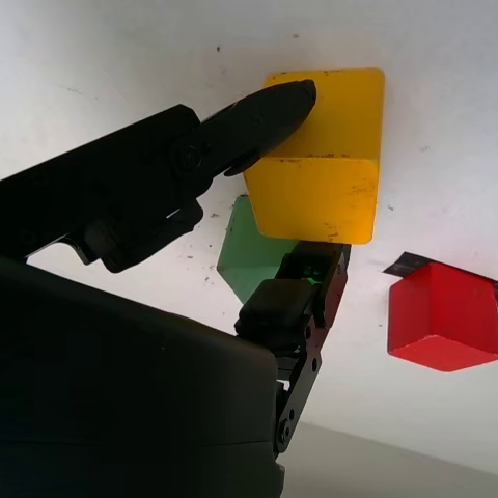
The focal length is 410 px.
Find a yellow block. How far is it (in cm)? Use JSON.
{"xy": [315, 176], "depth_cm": 14.2}
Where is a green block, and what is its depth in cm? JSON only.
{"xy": [250, 259], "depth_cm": 20.5}
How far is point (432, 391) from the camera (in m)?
0.464
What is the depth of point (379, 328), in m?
0.350
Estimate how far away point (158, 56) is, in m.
0.172
